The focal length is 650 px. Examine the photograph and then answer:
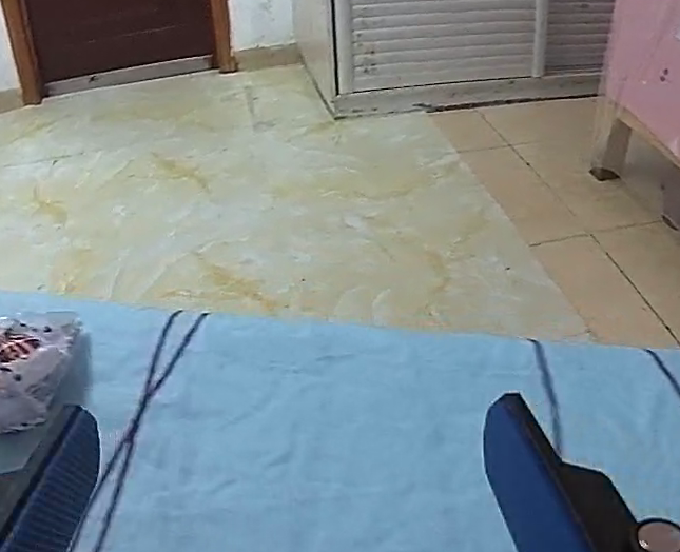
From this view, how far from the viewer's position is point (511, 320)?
1387mm

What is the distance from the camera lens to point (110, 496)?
0.222 metres

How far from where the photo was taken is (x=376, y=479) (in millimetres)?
230

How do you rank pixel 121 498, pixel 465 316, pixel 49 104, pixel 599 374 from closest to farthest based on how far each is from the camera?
pixel 121 498
pixel 599 374
pixel 465 316
pixel 49 104

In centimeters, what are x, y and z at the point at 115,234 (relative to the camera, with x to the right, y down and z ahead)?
(-60.5, -11.0, 167.6)

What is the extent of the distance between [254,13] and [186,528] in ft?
8.345

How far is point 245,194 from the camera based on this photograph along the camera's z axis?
180.9cm

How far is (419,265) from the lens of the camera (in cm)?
154.2

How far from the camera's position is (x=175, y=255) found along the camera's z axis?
5.236ft

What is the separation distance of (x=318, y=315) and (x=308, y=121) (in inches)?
37.99

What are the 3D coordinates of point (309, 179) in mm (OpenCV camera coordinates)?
(-87, -278, 1857)

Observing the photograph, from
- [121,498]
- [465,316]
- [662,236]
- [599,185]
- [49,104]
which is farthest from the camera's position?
[49,104]

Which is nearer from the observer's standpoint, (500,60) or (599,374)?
(599,374)

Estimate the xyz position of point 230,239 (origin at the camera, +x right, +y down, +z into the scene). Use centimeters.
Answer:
(-28.1, -9.3, 164.6)

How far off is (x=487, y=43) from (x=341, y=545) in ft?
7.142

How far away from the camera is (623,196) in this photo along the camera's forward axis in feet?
5.749

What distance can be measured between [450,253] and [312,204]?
0.413 meters

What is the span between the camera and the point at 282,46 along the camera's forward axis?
101.67 inches

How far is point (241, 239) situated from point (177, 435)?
142.1 cm

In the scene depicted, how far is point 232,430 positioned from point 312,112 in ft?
6.761

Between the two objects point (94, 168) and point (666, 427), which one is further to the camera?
point (94, 168)

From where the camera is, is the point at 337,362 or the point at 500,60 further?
the point at 500,60

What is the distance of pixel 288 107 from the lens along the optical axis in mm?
2251
